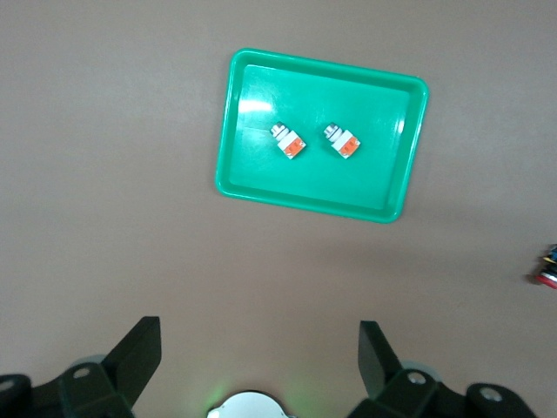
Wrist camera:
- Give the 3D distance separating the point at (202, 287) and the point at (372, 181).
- Around 385 millimeters.
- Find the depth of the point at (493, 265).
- That's 642 millimeters.
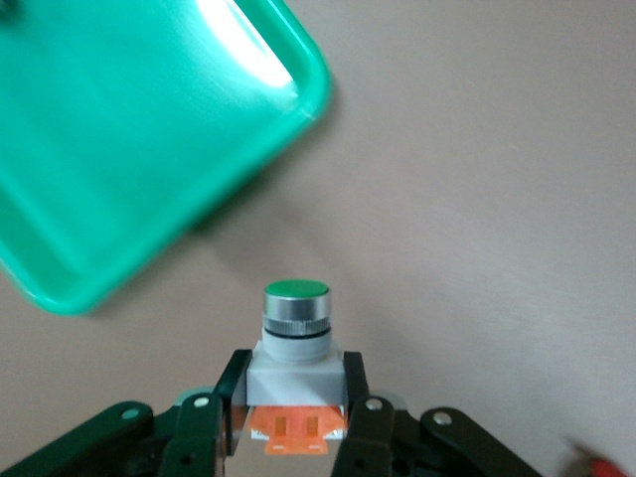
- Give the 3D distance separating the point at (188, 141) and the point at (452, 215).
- Around 182 millimeters.
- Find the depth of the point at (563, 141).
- That's 235 millimeters.
